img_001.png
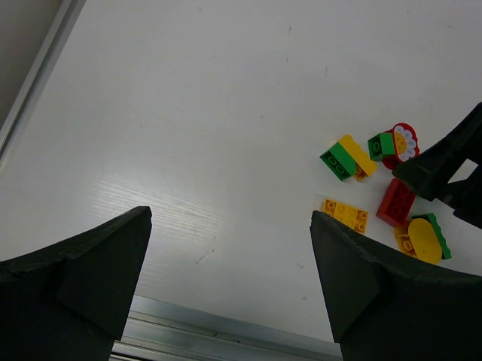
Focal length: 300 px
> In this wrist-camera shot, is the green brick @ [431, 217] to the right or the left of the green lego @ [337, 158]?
Right.
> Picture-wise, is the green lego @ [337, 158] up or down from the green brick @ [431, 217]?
Up.
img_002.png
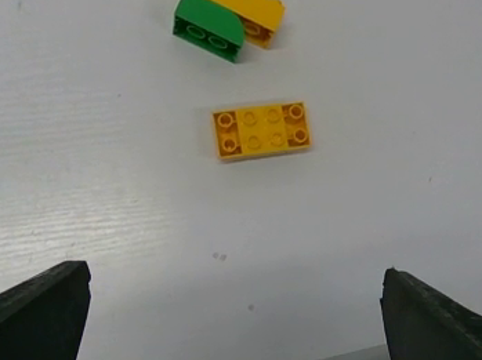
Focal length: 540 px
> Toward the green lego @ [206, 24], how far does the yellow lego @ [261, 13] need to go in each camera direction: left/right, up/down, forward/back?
Left by 35 millimeters; down by 10 millimeters; back by 8 millimeters.
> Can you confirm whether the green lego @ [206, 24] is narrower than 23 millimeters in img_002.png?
No.
